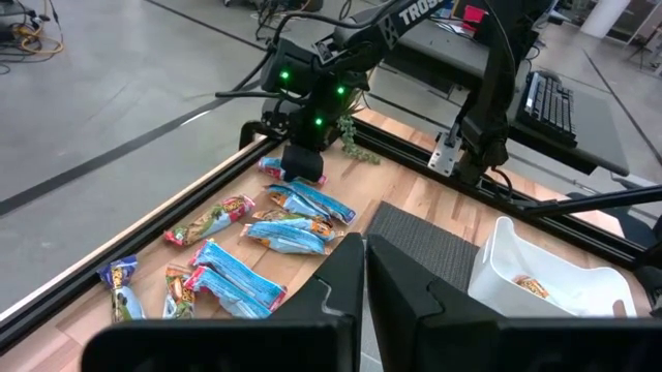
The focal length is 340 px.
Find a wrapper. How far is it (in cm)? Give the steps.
Position in the image: (229, 211)
Edge pixels: (173, 242), (250, 199)
Apparent size = sqrt((250 - 173)^2 + (242 - 199)^2) = 88 px
Real size ≈ 12.3 cm
Depth = focal length * real size / apparent size = 340 * 12.3 / 88 = 47.5 cm
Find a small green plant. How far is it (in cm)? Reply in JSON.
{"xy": [353, 150], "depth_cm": 69.9}
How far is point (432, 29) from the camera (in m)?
1.07
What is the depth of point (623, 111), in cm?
388.7
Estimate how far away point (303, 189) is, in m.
0.56
